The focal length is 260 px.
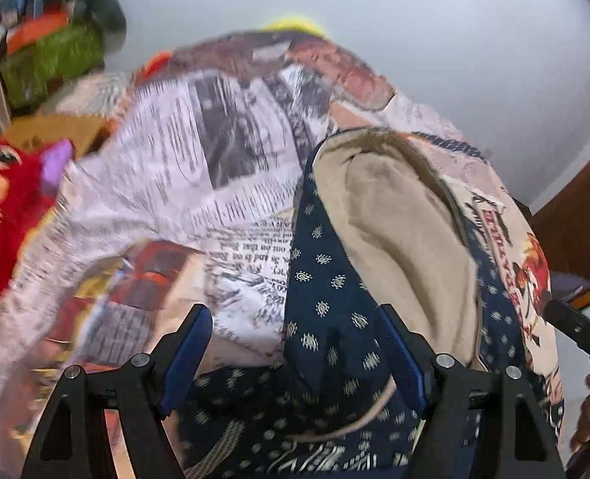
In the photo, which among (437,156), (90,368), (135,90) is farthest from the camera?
(437,156)

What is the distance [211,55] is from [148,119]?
0.498 feet

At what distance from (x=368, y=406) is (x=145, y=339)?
175mm

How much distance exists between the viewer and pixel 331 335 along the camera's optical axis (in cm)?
16.4

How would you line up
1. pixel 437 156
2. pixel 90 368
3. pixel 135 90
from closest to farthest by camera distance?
pixel 90 368
pixel 135 90
pixel 437 156

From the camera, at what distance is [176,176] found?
254 millimetres

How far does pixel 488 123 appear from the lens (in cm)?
106.9

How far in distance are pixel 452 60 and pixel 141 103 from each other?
1.284m

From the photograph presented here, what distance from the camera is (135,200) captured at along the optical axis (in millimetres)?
228

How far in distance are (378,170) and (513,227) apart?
310 millimetres

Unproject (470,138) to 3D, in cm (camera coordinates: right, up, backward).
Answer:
(103.9, 59.9, -119.3)

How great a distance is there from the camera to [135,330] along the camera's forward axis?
0.168m

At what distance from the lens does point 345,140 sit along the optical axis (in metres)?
0.269

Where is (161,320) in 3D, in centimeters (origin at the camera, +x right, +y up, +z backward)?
(-10.4, -6.3, -17.7)

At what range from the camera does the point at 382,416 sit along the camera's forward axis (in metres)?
0.156

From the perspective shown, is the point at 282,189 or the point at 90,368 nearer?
the point at 90,368

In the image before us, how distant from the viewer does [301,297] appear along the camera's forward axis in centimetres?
17.8

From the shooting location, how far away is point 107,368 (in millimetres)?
145

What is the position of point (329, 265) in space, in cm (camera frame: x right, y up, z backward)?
(2.6, -2.0, -19.6)

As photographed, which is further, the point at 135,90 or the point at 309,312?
the point at 135,90

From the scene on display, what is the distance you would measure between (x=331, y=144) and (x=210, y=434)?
0.296 metres

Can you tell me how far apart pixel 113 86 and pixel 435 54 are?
1.262 metres

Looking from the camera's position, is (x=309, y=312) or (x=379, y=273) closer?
(x=309, y=312)
